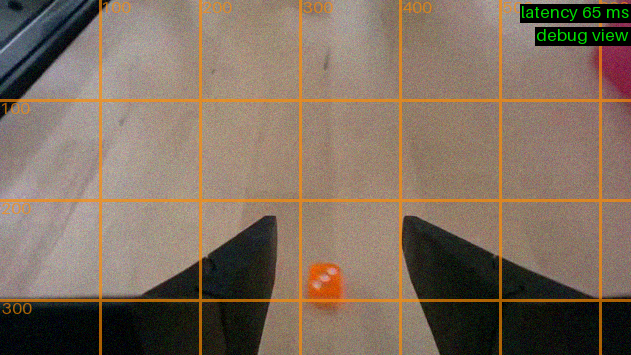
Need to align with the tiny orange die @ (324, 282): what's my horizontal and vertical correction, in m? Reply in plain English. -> 0.006 m to the left and 0.037 m down in the tool frame.
